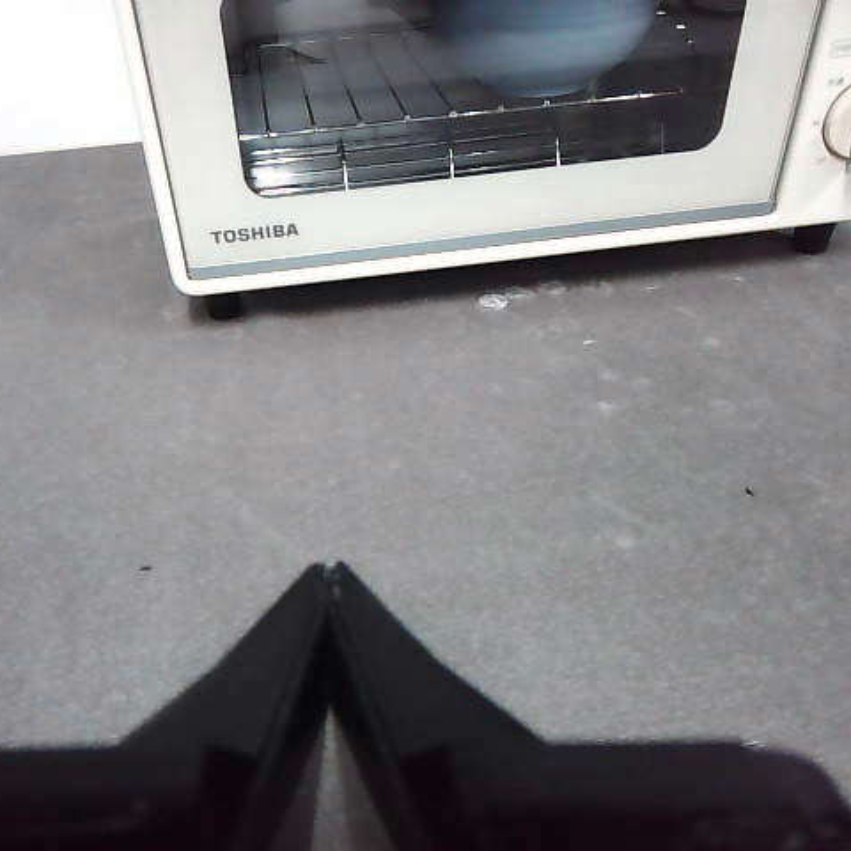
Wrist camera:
Q1. What movement along the gripper's own three axes takes its tips to the oven at (491, 144)? Report lengths in cm. Reply in plain English.
A1. Head 7.6 cm right, 6.3 cm up and 29.6 cm forward.

Q2. Is the separation between the bowl at (545, 39) and the tool tip below 20 cm? Return a boolean.
A2. False

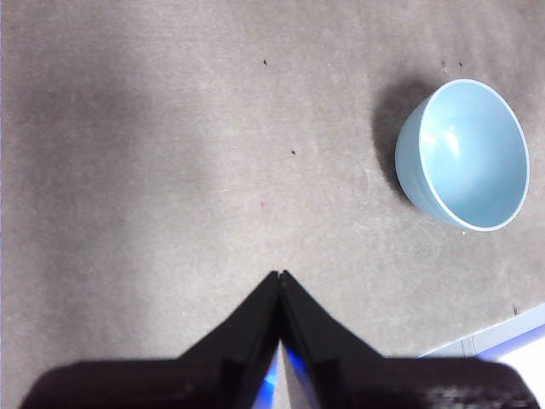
Q3. Is the separation between the bowl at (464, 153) and the tool tip below 40 cm? Return a boolean.
A3. True

